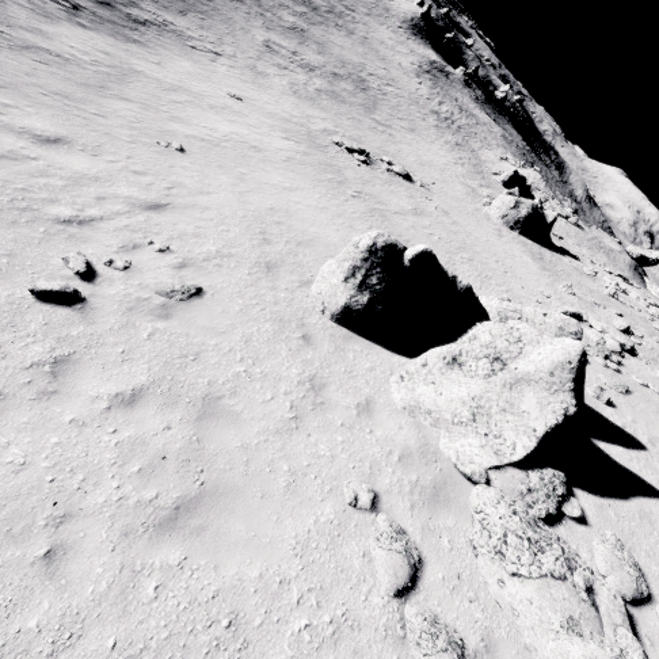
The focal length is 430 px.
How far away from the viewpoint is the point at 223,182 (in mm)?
14622

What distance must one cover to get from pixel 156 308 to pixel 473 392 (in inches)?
263

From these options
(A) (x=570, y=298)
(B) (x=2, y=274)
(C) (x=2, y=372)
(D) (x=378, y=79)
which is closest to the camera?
(C) (x=2, y=372)

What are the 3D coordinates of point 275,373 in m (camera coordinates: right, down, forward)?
(-1.01, 0.85, 8.45)

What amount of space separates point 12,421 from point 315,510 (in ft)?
13.8

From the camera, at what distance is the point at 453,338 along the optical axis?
10437 millimetres

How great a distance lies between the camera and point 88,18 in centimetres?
2061

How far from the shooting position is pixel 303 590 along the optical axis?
5.55 meters

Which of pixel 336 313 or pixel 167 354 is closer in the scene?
pixel 167 354

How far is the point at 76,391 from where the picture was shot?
656cm

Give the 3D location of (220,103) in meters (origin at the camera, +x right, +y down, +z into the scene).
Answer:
(-5.46, -11.42, 22.08)

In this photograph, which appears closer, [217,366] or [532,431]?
[217,366]

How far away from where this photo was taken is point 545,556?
6.66 metres

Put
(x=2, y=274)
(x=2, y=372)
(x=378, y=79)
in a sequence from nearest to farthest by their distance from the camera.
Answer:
(x=2, y=372) < (x=2, y=274) < (x=378, y=79)

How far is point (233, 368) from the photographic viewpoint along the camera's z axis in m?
8.12

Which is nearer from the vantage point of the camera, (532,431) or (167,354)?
(167,354)

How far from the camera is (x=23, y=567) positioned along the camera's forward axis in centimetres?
477

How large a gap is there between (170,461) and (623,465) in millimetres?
10062

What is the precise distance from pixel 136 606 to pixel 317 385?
4599mm

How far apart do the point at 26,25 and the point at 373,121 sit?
98.0ft

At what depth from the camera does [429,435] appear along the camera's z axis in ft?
28.1

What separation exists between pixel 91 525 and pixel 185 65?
1018 inches

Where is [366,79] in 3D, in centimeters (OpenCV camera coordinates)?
(470, -3071, 5260)
